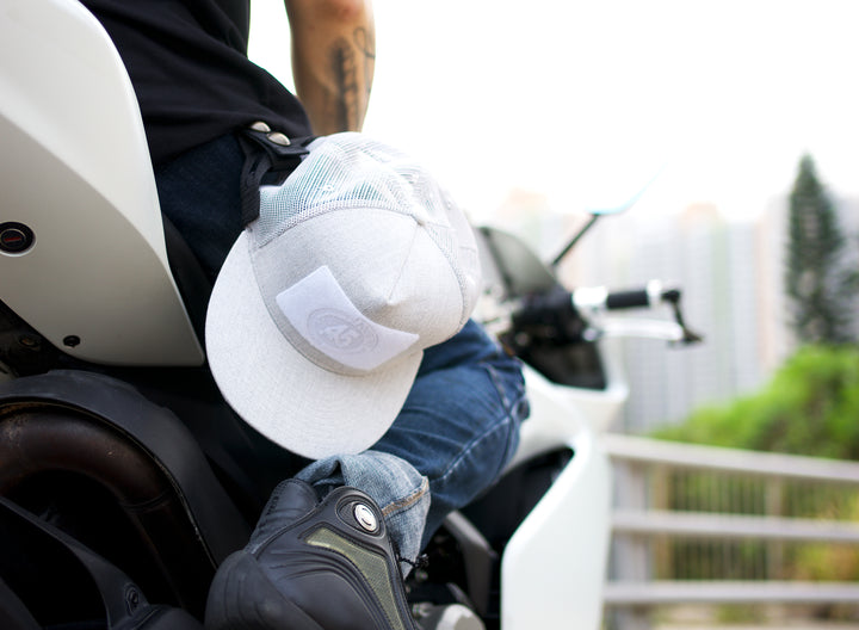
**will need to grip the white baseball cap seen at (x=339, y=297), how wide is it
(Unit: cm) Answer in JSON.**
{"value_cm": 19.3}

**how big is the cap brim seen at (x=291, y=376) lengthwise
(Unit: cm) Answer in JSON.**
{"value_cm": 17.8}

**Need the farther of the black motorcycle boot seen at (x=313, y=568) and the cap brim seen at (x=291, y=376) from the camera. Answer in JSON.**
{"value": "cap brim"}

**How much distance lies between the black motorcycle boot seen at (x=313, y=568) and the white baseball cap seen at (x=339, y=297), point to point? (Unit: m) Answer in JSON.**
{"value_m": 0.231}

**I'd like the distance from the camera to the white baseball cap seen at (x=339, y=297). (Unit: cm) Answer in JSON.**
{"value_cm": 95.6}

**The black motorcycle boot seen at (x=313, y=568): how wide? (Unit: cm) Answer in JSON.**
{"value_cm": 11.1}

